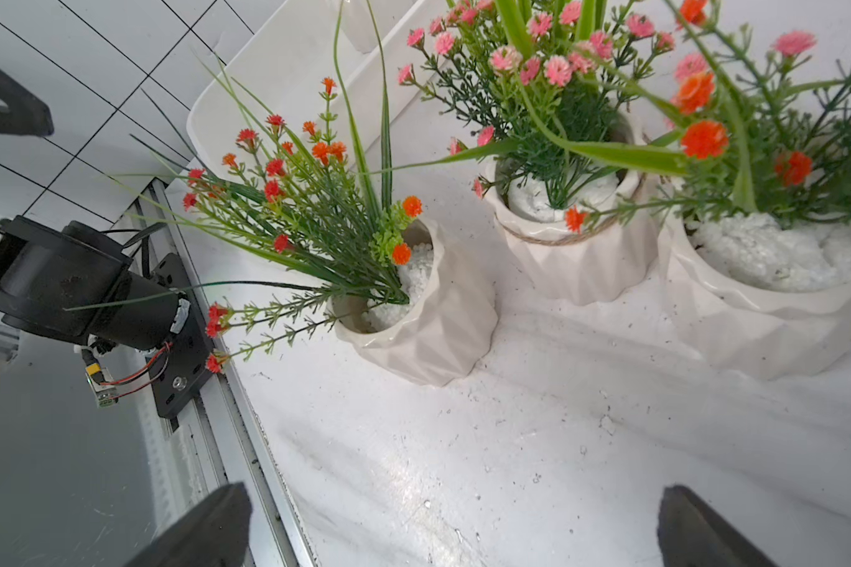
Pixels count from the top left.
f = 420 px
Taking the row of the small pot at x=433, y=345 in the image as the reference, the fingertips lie below it.
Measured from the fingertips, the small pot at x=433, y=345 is 14.2 centimetres away.
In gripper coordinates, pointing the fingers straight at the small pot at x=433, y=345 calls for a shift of 1.2 centimetres to the left and 5.4 centimetres down.
